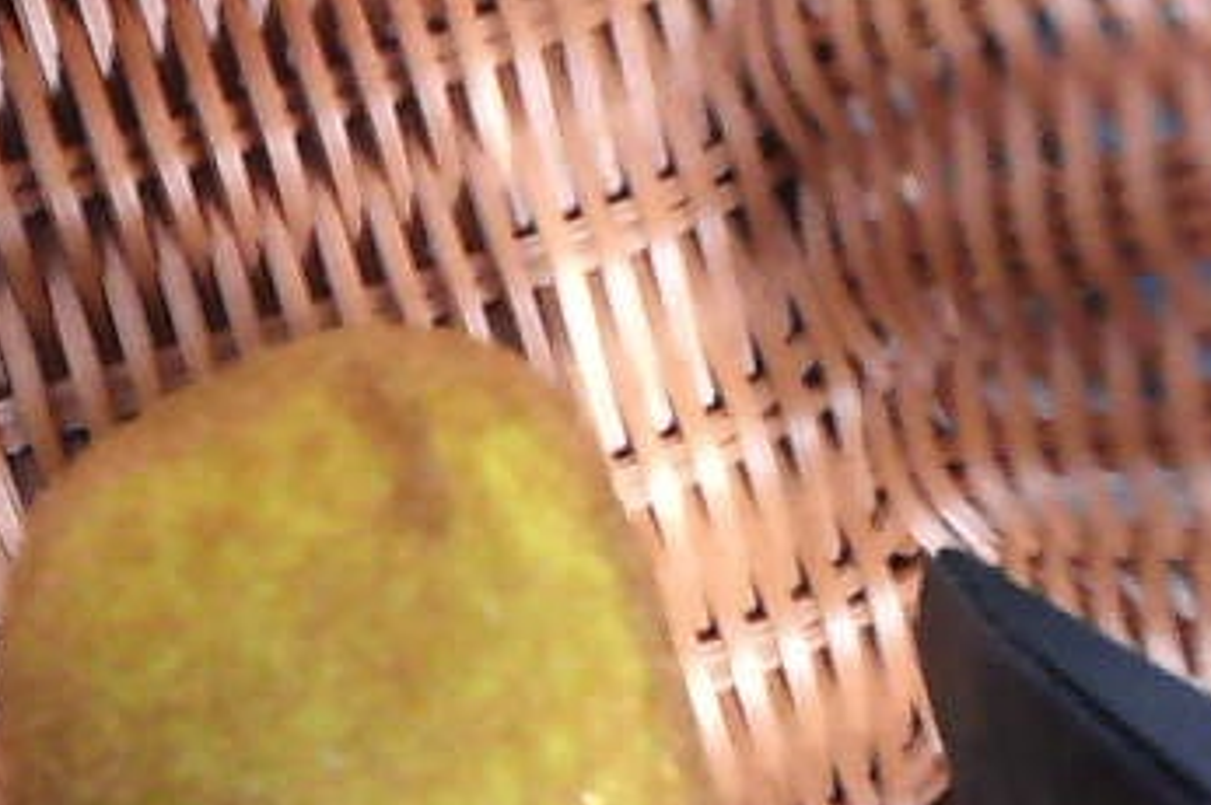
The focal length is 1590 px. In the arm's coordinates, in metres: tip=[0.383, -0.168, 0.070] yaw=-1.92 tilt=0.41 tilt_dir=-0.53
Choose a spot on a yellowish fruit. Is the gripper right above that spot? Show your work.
Yellowish fruit: at (365, 726)
Where the gripper would land: (410, 604)
Offset right in the image ≈ -0.004 m
Offset up in the image ≈ -0.006 m
Image right, in the arm's axes = (cos(yaw), sin(yaw)) = (cos(-1.92), sin(-1.92)) = (-0.342, -0.940)
Image up, in the arm's axes = (-sin(yaw), cos(yaw)) = (0.940, -0.342)
Move = offset right × image right + offset up × image up = -0.004 × (-0.342, -0.940) + (-0.006) × (0.940, -0.342) = (-0.004, 0.006) m
New position = tip + move = (0.383, -0.168) + (-0.004, 0.006) = (0.379, -0.162) m
Length of the move = √((-0.004)² + 0.006²) = 0.007 m
Lined up (within 0.02 m)? 0.007 < 0.02, so yes
